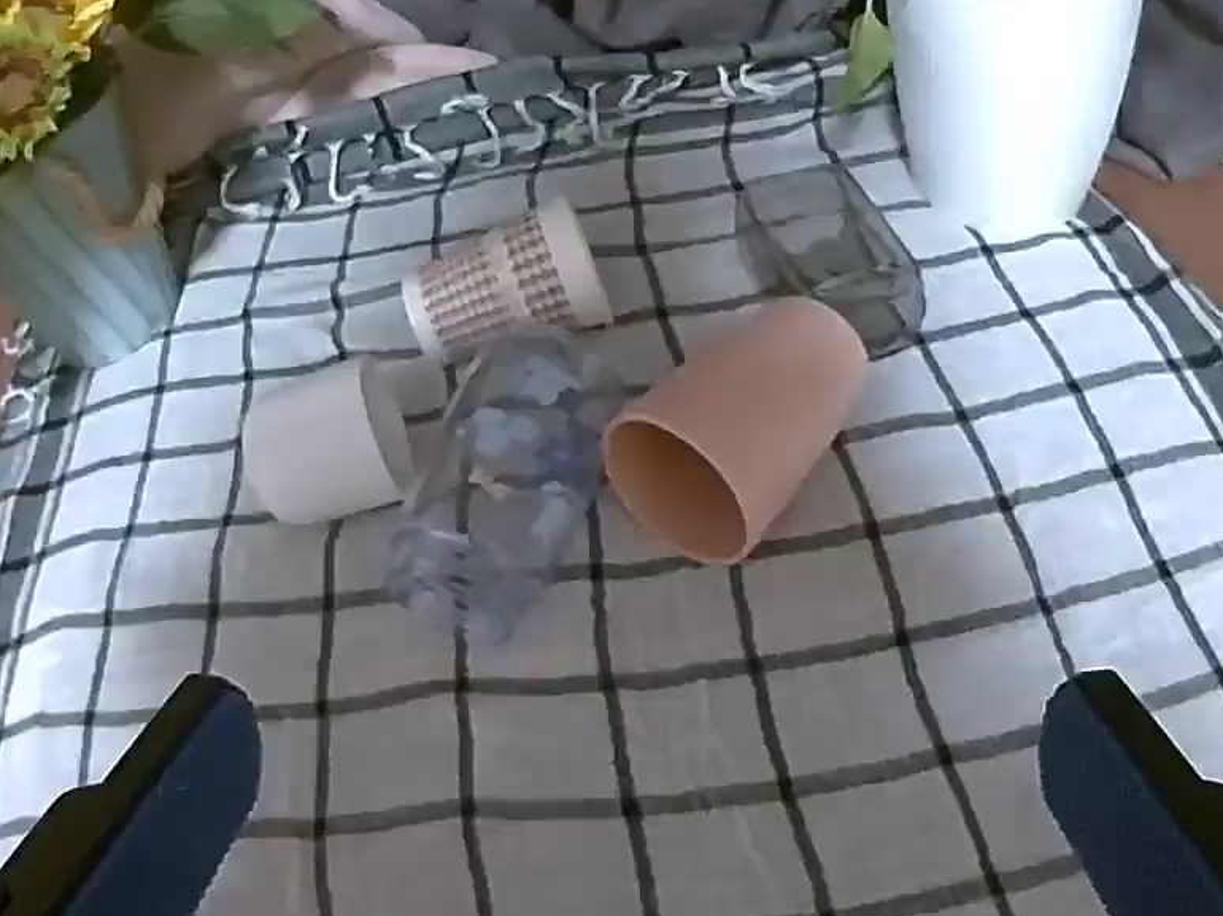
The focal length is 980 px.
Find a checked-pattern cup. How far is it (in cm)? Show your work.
Pixel: (512, 278)
Endpoints: (410, 325), (593, 256)
Apparent size = sqrt((593 - 410)^2 + (325 - 256)^2) = 196 px
Real size: about 9.7 cm
Distance from the camera = focal length * real size / apparent size = 980 * 9.7 / 196 = 48.5 cm
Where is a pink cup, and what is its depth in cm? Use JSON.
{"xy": [739, 426], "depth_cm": 36.7}
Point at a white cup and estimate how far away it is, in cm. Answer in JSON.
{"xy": [326, 445], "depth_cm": 40.5}
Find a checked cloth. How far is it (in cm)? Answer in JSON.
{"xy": [636, 823], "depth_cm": 32.9}
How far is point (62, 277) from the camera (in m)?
0.496
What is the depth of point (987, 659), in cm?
35.2
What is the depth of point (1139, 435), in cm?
41.1
